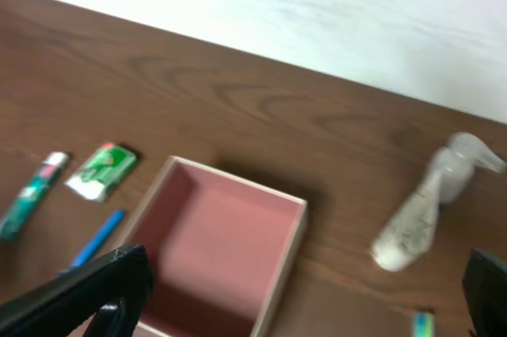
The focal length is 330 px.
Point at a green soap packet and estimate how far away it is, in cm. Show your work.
Position in the image: (101, 172)
Edge pixels: (89, 159), (117, 184)
Apparent size = √((117 − 89)² + (184 − 159)²) = 38 px
True size ≈ 6.1 cm
Distance from the camera = focal length × true size / apparent size = 330 × 6.1 / 38 = 53.0 cm
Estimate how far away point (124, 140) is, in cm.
56.5
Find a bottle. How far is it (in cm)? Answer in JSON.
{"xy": [404, 239], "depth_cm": 31.1}
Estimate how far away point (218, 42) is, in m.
0.665
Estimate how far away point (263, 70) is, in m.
0.630
